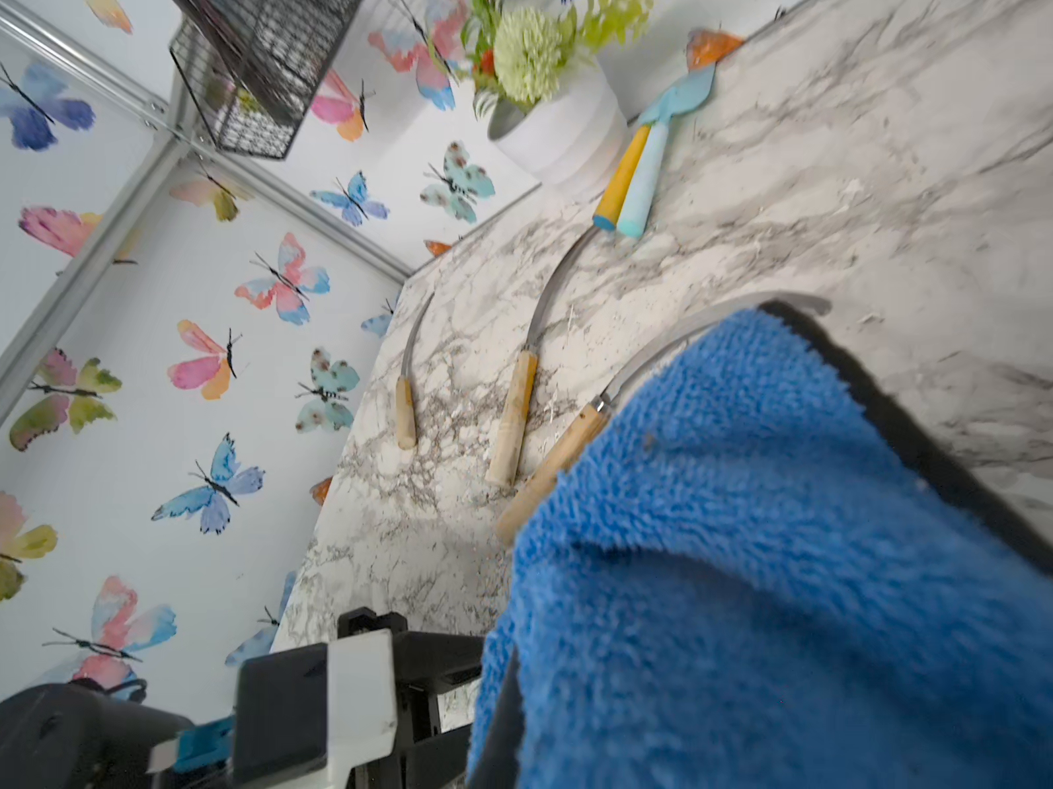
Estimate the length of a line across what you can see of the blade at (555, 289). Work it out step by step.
True size: about 13.4 cm
Endpoints: (525, 349), (585, 231)
Size in the image = sqrt((585 - 525)^2 + (349 - 231)^2) = 132 px
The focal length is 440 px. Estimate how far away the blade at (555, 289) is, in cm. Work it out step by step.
Distance = focal length * true size / size in the image = 440 * 13.4 / 132 = 44.7 cm
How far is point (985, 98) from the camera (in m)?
0.244
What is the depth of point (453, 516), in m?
0.451
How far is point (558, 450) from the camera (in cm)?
35.0
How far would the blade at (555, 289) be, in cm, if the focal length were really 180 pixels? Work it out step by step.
Distance = focal length * true size / size in the image = 180 * 13.4 / 132 = 18.3 cm
